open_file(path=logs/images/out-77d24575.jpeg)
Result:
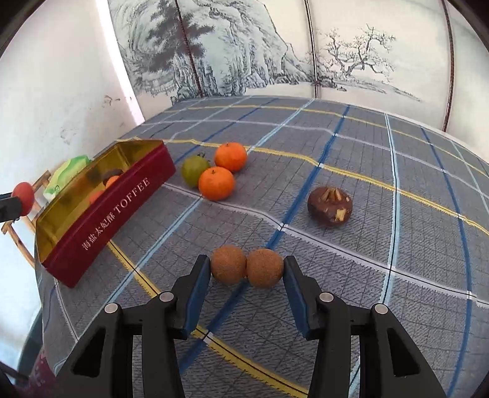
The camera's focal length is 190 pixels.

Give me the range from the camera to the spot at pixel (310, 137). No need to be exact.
About 0.29 meters from the camera.
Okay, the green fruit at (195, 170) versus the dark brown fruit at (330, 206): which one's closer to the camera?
I'd say the dark brown fruit.
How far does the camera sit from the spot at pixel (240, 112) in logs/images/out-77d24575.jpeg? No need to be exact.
It's roughly 0.45 meters from the lens.
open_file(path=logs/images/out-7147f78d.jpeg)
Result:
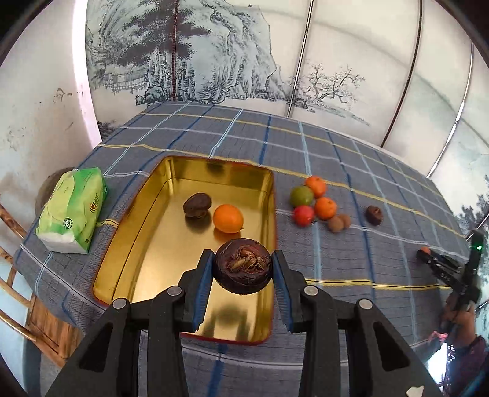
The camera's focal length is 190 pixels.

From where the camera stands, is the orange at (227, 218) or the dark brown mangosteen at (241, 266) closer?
Looks like the dark brown mangosteen.
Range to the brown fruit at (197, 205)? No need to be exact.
I'd estimate 0.24 meters.
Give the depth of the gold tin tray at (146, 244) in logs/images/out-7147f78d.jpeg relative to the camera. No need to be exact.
Roughly 0.22 meters from the viewpoint.
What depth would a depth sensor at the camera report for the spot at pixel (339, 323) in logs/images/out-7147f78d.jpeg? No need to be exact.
The depth is 0.06 meters.
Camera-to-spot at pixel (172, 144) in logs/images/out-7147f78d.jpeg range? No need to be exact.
It's 0.40 meters away.
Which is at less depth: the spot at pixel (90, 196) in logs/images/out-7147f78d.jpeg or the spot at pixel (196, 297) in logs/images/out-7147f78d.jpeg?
The spot at pixel (196, 297) in logs/images/out-7147f78d.jpeg, I think.
